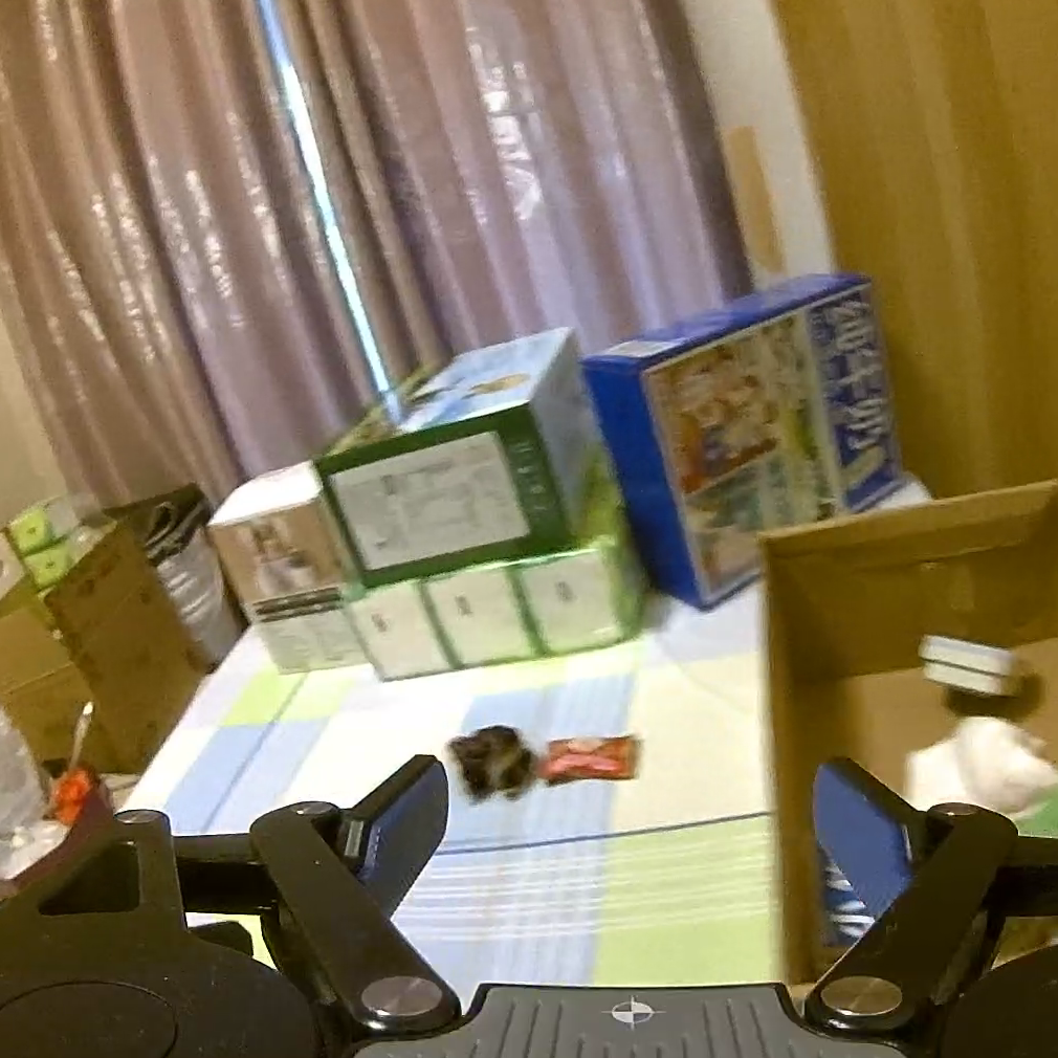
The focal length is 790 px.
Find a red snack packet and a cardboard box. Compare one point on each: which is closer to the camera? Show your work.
Red snack packet: at (571, 757), depth ≈ 54.9 cm
Cardboard box: at (746, 417), depth ≈ 65.2 cm
Comparison: 54.9 < 65.2
Answer: red snack packet
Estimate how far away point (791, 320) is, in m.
0.65
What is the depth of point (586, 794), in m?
0.53
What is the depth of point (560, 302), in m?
1.51
